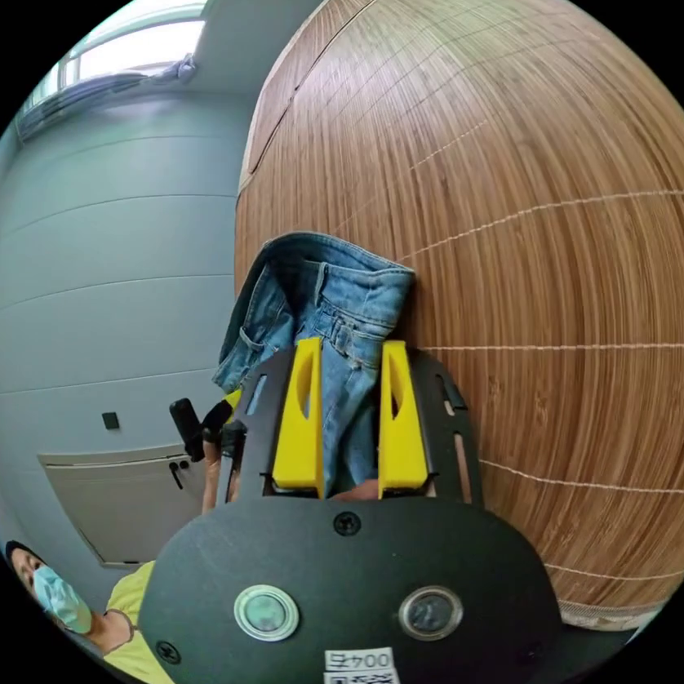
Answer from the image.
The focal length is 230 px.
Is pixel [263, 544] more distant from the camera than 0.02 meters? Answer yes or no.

yes

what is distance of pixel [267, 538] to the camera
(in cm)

4.0 centimeters

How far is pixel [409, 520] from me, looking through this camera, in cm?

4.3 centimeters

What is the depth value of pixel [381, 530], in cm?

4.2 centimeters

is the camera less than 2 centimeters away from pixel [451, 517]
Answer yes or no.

no

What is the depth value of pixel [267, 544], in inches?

1.5 inches

